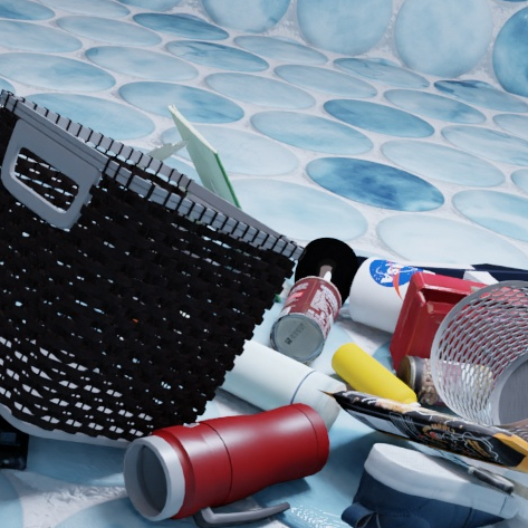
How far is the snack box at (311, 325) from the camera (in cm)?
130.0
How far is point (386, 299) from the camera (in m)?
1.337
